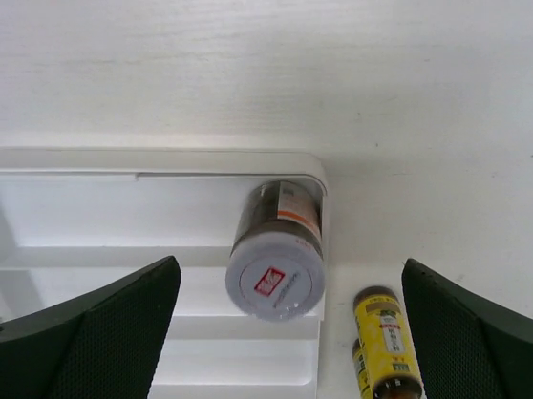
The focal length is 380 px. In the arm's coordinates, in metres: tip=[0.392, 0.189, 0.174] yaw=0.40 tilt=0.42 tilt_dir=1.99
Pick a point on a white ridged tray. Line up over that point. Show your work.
White ridged tray: pixel (90, 215)
Spot straight below the gripper: (298, 169)
Error right in the picture: about -0.173 m
Error up in the picture: about -0.050 m
Picture right, in the arm's axes = (cos(yaw), sin(yaw)) = (cos(0.40), sin(0.40)) = (0.921, 0.389)
Picture up, in the arm's axes = (-sin(yaw), cos(yaw)) = (-0.389, 0.921)
Move = error right * picture right + error up * picture up = -0.173 * (0.921, 0.389) + (-0.050) * (-0.389, 0.921) = (-0.140, -0.113) m
Goal = tip + move = (0.392, 0.189) + (-0.140, -0.113) = (0.252, 0.076) m
Distance to move = sqrt((-0.140)^2 + (-0.113)^2) = 0.180 m
Lined up to begin with (within 0.02 m)? 0.180 >= 0.02, so no
